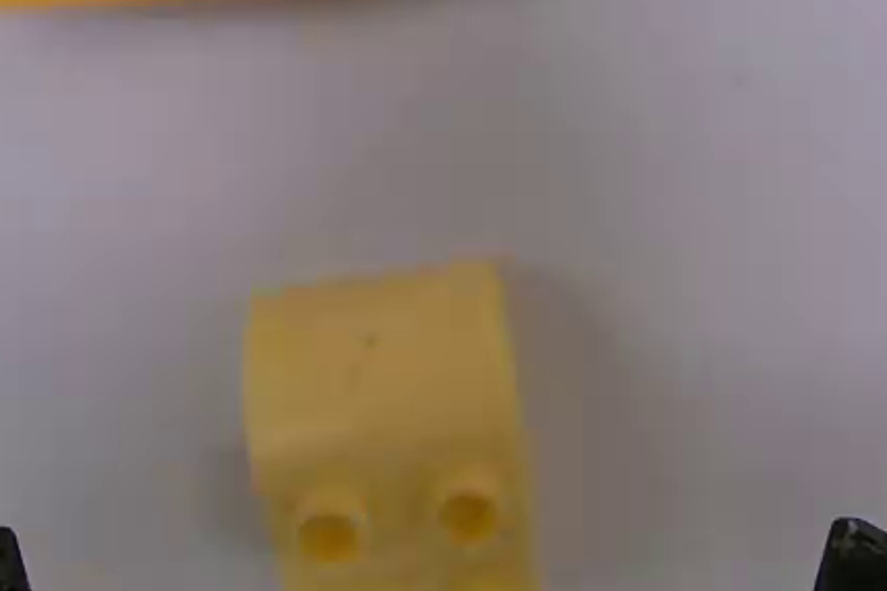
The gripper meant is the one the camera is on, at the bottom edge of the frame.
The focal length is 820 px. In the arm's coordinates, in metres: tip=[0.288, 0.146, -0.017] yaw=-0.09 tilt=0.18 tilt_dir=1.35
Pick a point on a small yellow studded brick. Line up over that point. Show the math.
Small yellow studded brick: at (392, 463)
Going straight down, the gripper lands at: (425, 571)
Error right in the picture ≈ -0.003 m
Error up in the picture ≈ 0.015 m
Picture right, in the arm's axes = (cos(yaw), sin(yaw)) = (cos(-0.09), sin(-0.09)) = (0.996, -0.090)
Picture up, in the arm's axes = (-sin(yaw), cos(yaw)) = (0.090, 0.996)
Move = error right × picture right + error up × picture up = -0.003 × (0.996, -0.090) + 0.015 × (0.090, 0.996) = (-0.002, 0.015) m
New position = tip + move = (0.288, 0.146) + (-0.002, 0.015) = (0.286, 0.161) m
Distance to move = √((-0.002)² + 0.015²) = 0.015 m
Lined up before moving (within 0.02 m)? 0.015 < 0.02, so yes
